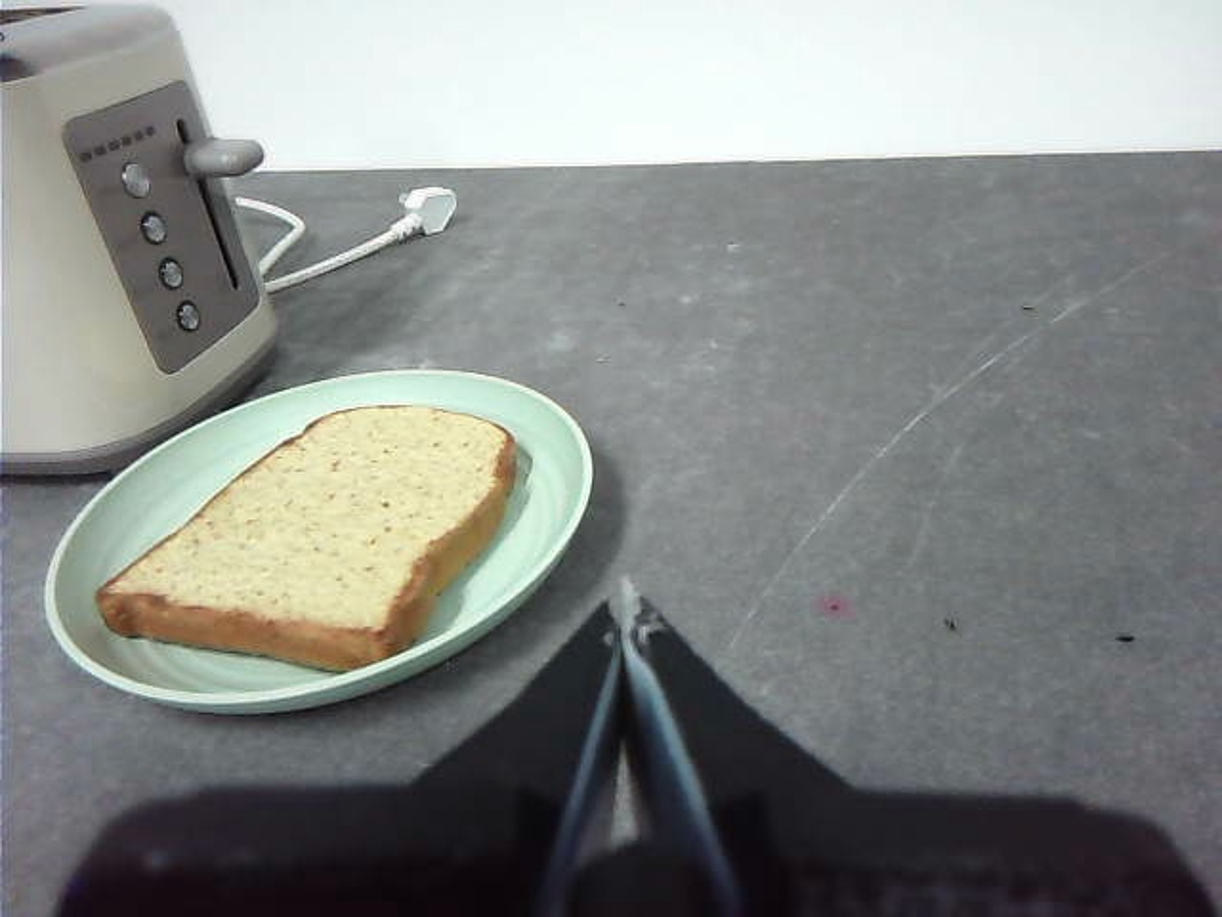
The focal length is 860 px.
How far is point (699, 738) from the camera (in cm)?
8.9
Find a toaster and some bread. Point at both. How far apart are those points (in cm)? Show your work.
Toaster: at (138, 319), depth ≈ 36.7 cm
Bread: at (319, 558), depth ≈ 30.2 cm
Offset in the image plane ≈ 13.6 cm
Depth offset = 36.7 − 30.2 = 6.5 cm
Straight-line distance = √(offset in the image plane² + depth offset²) = √(13.6² + 6.5²) = 15.1 cm
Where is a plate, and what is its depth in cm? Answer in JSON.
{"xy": [176, 478], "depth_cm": 36.1}
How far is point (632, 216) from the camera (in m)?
0.641
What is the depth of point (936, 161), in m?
0.682
